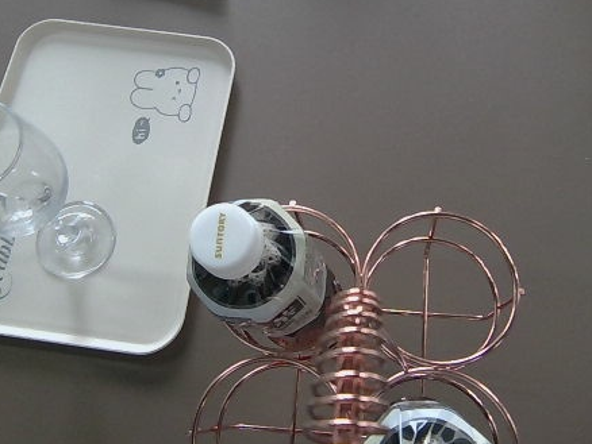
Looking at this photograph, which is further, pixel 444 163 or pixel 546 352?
pixel 444 163

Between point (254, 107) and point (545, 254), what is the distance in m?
0.300

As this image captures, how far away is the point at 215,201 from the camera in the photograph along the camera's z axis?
577 millimetres

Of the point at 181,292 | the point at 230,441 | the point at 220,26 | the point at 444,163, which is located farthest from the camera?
the point at 220,26

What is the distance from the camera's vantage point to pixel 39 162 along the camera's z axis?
0.405 m

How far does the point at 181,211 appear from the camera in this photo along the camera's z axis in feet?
1.878

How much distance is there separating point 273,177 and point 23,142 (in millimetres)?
247

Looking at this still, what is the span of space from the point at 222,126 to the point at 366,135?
138mm

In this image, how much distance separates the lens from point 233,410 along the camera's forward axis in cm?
52.1

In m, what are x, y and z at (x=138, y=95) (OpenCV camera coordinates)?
(-0.154, -0.124, 0.610)

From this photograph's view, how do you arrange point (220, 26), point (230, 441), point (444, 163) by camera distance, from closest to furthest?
point (230, 441), point (444, 163), point (220, 26)

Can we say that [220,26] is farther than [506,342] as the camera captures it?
Yes

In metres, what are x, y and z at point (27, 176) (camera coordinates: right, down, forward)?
(-0.170, -0.029, 0.397)

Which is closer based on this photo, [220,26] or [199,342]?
[199,342]

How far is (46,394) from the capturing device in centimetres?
52.4

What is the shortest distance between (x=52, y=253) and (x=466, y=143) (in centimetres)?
39.3

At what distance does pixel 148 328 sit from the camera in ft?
1.770

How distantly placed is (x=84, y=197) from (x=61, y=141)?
64 mm

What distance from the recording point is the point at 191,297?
1.802 feet

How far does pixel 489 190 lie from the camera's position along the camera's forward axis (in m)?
0.578

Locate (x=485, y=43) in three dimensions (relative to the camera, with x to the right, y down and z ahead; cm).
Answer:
(19.1, -18.0, 62.7)

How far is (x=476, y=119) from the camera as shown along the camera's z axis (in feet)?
1.971

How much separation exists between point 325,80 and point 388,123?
3.03 inches
